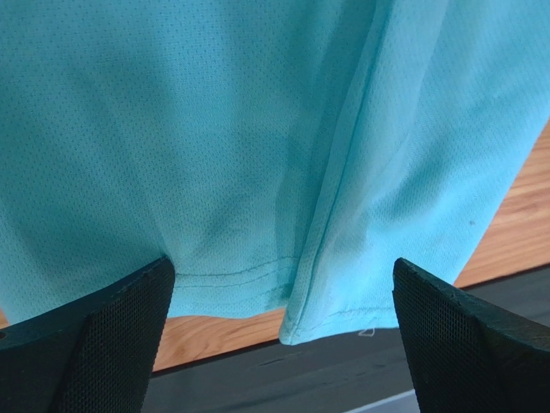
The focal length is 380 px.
Compute the lateral displacement of the hem from the center of the fingertips. In inches, please. Should be 0.4 in left.
Give me the range from the camera to the hem. In inches, please. The camera is 6.5 in from the hem.
